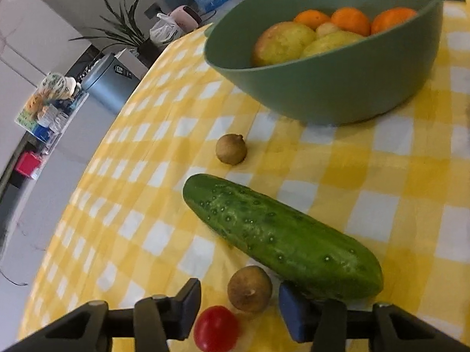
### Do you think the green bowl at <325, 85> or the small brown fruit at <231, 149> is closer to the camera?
green bowl

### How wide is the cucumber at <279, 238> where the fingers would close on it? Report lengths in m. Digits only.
0.034

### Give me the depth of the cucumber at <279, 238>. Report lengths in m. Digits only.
0.144

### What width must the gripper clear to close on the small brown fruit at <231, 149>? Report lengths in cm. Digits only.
2.6

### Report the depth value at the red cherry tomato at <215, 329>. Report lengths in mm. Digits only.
159

